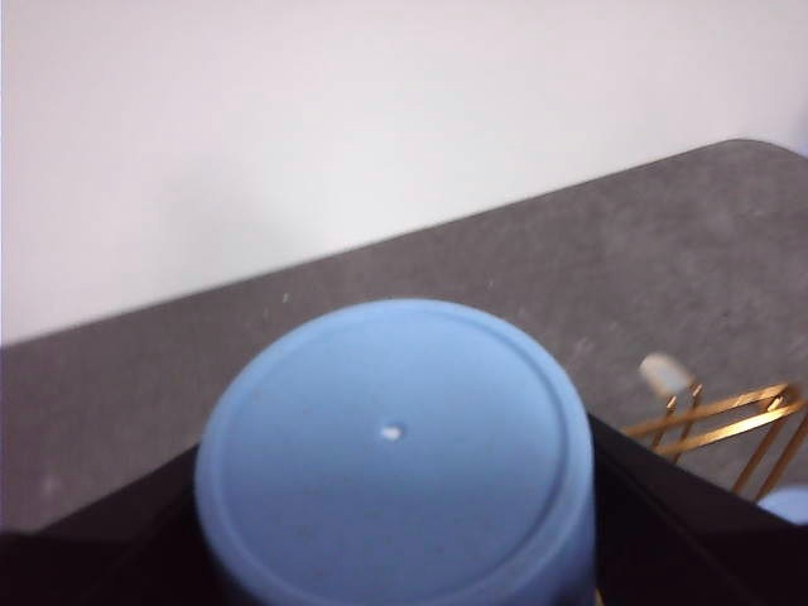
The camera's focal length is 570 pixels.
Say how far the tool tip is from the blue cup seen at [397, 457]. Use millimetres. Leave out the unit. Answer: 50
